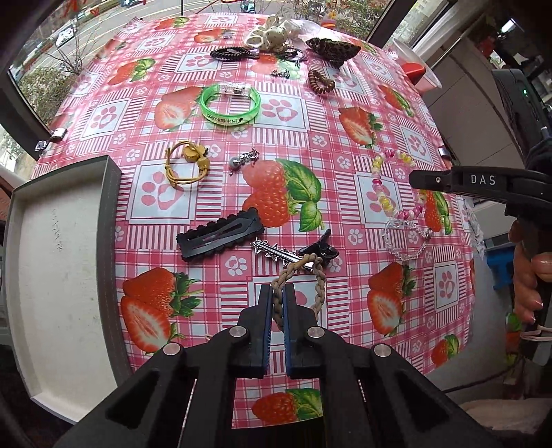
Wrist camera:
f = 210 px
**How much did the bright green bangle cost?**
Can't tell from the photo.

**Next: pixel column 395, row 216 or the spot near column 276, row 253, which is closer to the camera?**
spot near column 276, row 253

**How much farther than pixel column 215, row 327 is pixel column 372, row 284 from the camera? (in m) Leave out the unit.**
0.041

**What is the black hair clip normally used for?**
It is used to hold hair in place.

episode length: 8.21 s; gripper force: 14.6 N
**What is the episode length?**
The episode length is 8.21 s.

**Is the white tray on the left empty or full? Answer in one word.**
Empty

